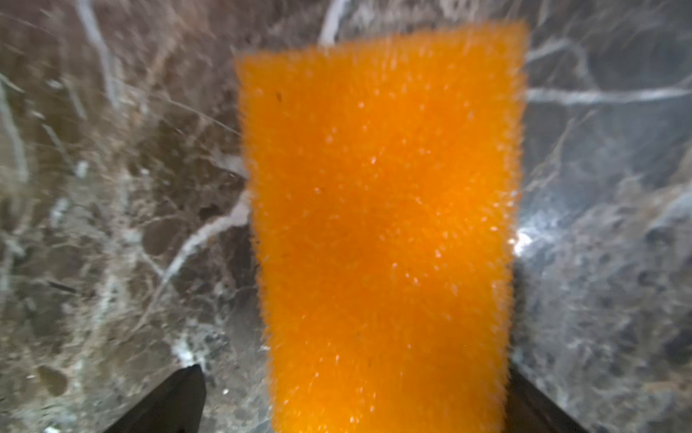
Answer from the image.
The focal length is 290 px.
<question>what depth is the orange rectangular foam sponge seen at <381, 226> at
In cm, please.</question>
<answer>About 7.7 cm</answer>
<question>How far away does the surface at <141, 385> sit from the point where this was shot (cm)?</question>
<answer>About 13.0 cm</answer>
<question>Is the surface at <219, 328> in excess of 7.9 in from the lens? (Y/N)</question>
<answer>N</answer>
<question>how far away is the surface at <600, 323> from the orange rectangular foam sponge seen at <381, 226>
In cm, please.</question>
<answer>About 7.6 cm</answer>
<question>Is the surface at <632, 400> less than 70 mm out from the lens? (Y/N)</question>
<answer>N</answer>
